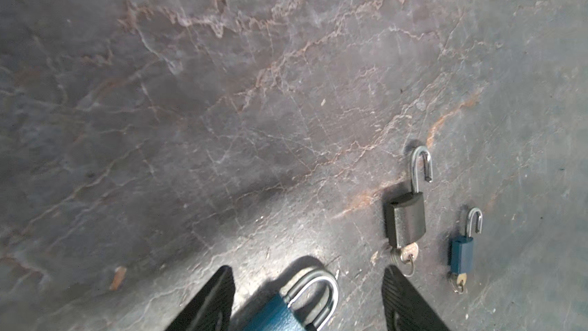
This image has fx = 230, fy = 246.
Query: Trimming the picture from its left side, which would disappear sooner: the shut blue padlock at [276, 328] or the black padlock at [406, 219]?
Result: the shut blue padlock
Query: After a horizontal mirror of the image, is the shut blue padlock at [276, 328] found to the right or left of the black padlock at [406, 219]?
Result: right
